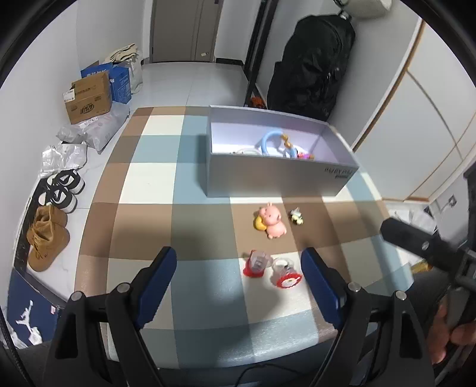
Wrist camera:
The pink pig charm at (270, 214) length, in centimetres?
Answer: It's 3.4cm long.
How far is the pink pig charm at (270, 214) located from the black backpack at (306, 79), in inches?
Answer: They're about 18.1in apart.
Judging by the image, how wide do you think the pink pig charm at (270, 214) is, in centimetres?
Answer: 1.9cm or so.
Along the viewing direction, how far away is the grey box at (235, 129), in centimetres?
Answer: 23.5cm or so.
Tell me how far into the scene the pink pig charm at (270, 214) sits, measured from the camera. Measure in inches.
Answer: 7.0in from the camera.
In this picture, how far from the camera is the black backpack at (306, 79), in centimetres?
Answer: I'd say 40.8cm.
